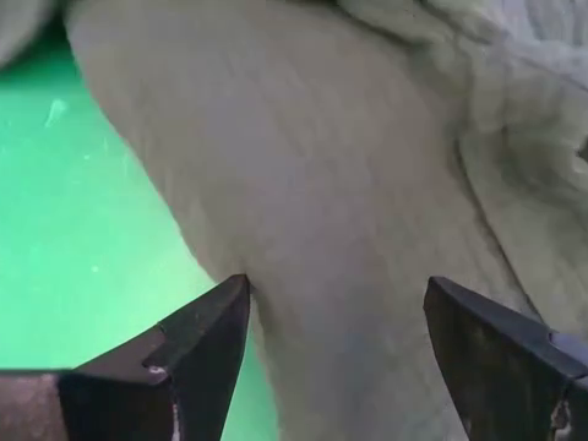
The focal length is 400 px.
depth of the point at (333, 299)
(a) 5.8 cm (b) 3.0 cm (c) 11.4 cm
(c)
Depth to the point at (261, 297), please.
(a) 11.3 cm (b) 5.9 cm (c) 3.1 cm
(a)
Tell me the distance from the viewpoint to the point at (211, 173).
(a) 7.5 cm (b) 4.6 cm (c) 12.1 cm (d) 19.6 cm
(c)
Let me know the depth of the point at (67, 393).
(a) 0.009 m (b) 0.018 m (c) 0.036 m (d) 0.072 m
(c)
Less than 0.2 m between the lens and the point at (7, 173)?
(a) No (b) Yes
(b)
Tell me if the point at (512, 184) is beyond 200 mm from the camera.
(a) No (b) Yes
(a)
